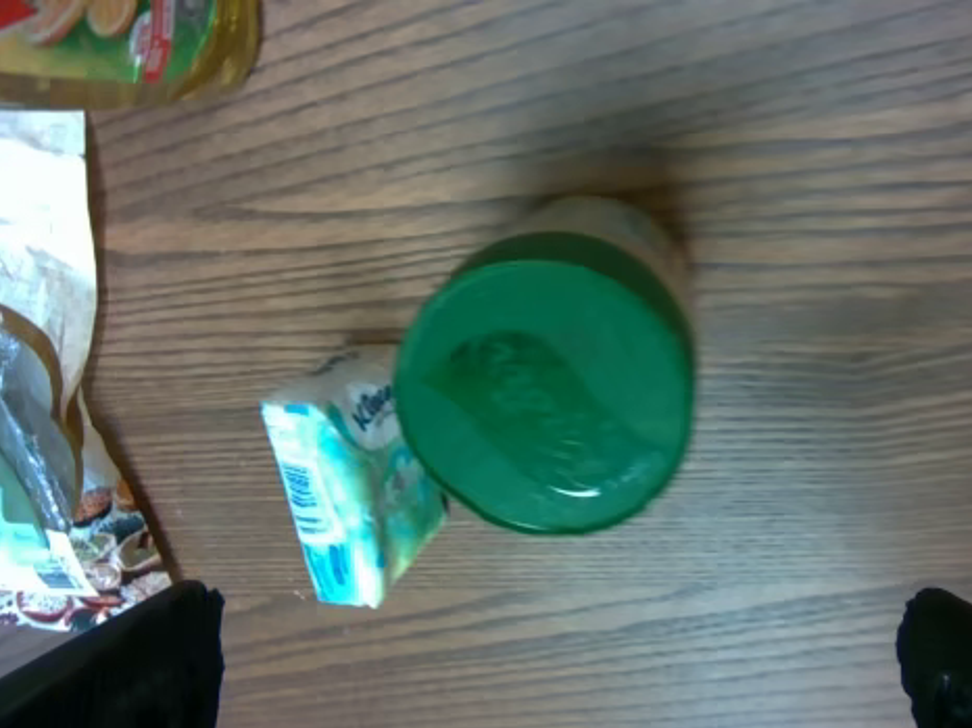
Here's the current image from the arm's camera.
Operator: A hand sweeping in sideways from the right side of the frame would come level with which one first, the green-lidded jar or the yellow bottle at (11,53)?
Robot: The green-lidded jar.
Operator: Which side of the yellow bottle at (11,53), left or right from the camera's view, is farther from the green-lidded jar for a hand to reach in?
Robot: Left.
